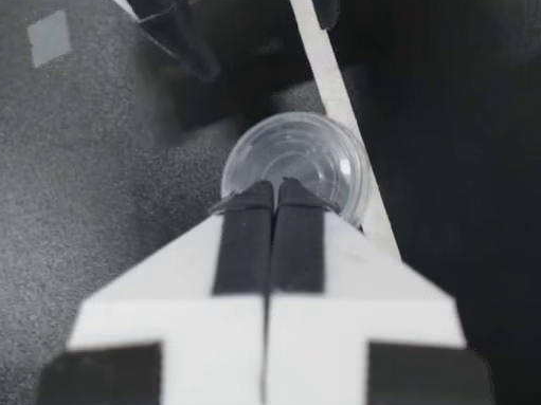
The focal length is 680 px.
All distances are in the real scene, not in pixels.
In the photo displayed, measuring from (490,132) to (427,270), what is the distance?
0.049 metres

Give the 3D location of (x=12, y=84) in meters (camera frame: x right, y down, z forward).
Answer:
(-0.112, -0.052, 0.292)

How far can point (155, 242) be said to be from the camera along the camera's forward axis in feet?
0.820

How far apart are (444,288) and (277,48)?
0.108 meters

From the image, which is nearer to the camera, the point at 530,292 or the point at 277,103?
the point at 530,292

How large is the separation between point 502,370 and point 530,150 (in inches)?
2.72

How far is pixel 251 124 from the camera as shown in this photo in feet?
0.817

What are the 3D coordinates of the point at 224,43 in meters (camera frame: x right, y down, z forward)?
(-0.018, -0.061, 0.261)

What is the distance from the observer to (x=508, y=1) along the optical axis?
22.7 cm

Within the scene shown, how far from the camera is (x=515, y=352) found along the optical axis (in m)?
0.200

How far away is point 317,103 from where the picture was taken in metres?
0.241

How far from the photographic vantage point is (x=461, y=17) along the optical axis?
231mm

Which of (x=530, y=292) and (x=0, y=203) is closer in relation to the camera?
(x=530, y=292)

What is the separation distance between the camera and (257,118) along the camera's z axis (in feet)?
0.816

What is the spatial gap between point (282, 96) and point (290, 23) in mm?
29

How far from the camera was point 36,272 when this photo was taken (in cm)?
26.4

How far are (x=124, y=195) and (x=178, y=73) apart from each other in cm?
5.2

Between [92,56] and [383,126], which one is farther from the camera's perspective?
[92,56]

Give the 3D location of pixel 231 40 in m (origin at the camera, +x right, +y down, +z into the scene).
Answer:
(-0.015, -0.063, 0.261)

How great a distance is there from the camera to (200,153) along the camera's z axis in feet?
0.829
